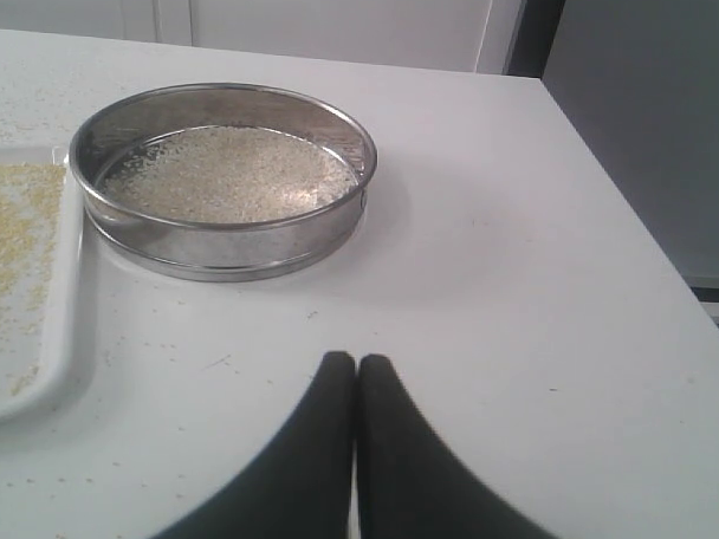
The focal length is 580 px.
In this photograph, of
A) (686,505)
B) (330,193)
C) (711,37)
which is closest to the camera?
(686,505)

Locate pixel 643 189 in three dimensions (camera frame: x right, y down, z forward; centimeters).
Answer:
(56.3, -15.9, 116.1)

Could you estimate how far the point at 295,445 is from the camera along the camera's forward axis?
0.269 feet

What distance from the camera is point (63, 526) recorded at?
24.6 cm

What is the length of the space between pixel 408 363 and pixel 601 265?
180 millimetres

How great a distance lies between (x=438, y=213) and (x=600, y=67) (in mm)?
723

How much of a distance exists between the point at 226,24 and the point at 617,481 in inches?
36.39

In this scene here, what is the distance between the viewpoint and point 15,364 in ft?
0.99

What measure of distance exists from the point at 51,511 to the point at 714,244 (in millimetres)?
1341

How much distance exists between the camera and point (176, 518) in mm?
253

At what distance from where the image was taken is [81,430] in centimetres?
27.9

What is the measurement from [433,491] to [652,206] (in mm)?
1266

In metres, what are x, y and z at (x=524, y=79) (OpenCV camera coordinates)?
(0.199, -0.229, 0.698)

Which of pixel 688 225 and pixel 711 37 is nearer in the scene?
pixel 711 37

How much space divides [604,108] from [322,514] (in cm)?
112.7

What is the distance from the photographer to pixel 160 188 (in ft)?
1.40

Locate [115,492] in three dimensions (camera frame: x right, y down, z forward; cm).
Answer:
(-10.6, 9.6, 25.9)

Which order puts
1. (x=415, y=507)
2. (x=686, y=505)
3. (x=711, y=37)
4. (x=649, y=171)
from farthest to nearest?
(x=649, y=171), (x=711, y=37), (x=686, y=505), (x=415, y=507)

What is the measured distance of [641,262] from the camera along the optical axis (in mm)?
429

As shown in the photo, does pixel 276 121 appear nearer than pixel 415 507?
No

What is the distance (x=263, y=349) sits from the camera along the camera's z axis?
329 millimetres

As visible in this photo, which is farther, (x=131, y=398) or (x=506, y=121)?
(x=506, y=121)

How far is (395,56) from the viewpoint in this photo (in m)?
1.01
